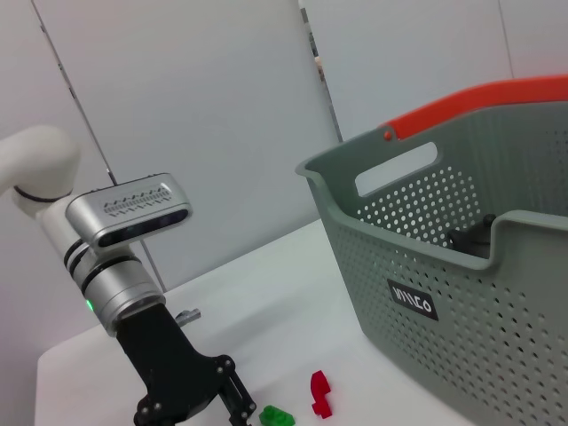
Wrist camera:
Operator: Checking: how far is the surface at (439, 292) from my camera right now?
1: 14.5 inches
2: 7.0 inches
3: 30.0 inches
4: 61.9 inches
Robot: 1
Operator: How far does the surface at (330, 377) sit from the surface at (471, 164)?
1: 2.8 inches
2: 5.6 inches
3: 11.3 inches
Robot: 3
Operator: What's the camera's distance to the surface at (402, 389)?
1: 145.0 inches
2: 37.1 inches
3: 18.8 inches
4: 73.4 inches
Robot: 3
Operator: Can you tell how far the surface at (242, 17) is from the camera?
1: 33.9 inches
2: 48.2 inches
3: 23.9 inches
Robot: 1
